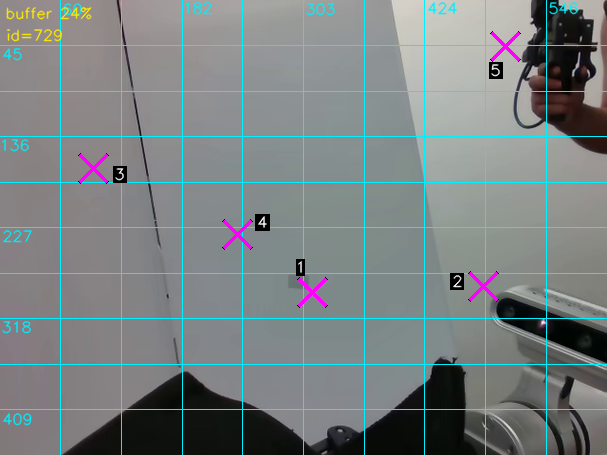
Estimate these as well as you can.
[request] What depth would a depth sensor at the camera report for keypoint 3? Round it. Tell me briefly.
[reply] About 0.76 m from the camera.
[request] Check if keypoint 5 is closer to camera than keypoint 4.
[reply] No
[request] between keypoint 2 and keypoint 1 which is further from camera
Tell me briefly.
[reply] keypoint 2
